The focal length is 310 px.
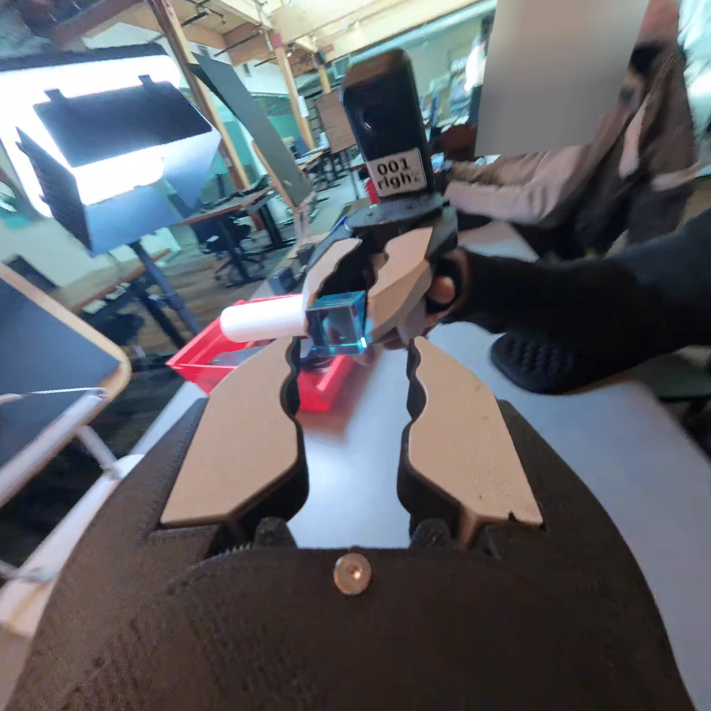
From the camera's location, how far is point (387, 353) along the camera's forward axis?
0.55 meters

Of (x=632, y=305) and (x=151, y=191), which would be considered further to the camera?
(x=151, y=191)

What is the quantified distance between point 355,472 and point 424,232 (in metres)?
0.29

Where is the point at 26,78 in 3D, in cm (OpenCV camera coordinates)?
(-32.9, -27.6, 31.7)

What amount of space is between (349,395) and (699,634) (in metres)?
0.39

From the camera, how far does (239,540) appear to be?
6.4 centimetres

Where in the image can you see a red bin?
(201,357)

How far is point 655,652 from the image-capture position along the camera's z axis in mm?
45

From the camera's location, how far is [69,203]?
414 millimetres

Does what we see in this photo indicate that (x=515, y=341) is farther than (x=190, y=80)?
No

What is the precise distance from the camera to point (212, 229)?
11.095 ft

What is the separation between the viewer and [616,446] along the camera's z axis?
31.5 centimetres

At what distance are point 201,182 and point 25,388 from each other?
16.26 inches

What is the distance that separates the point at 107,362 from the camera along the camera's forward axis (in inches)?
16.61

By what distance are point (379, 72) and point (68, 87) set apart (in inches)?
15.08

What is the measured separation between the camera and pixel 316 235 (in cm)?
133.2

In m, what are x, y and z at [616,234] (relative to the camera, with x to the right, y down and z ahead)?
(0.756, -0.348, 0.908)

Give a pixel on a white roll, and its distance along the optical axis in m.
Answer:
(261, 322), 0.565 m

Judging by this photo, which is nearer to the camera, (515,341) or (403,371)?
(515,341)
